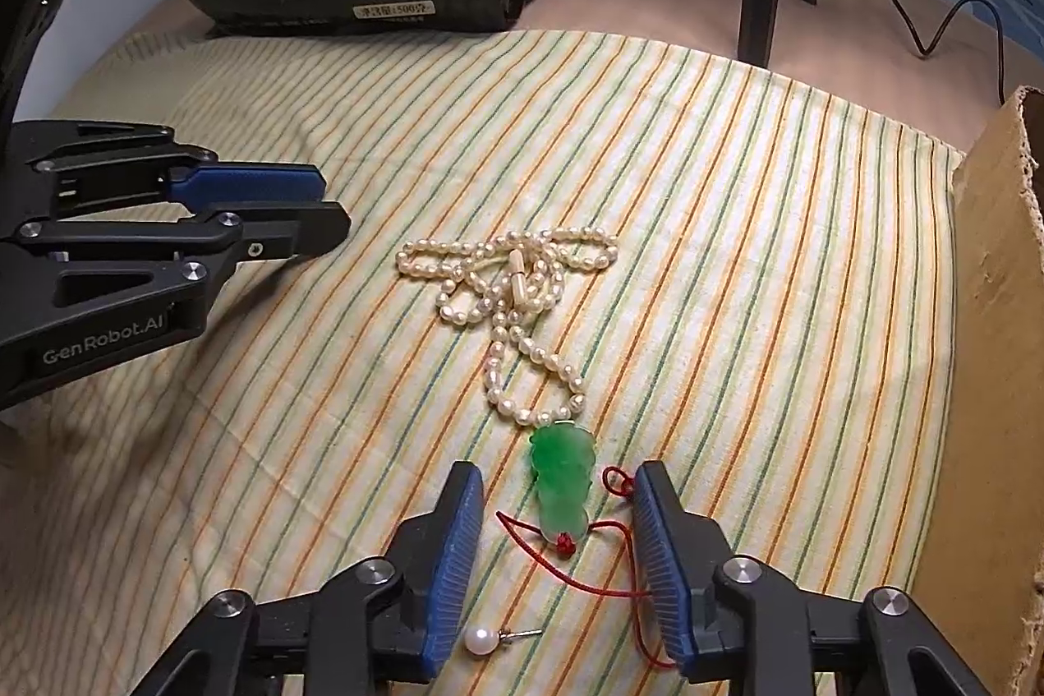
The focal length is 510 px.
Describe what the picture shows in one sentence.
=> Black robotic grippers with blue pads are over a striped cloth holding a pearl necklace, a green pendant on a red cord and a pearl stud, with a cardboard box at the right.
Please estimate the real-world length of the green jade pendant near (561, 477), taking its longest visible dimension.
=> 1.4 inches.
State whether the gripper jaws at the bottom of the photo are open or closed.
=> The gripper jaws at the bottom are open.
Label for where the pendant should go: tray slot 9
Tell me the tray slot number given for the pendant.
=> The pendant should go in tray slot 9.
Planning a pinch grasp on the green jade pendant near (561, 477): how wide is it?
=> 0.6 inches.
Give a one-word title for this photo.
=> Jewelry
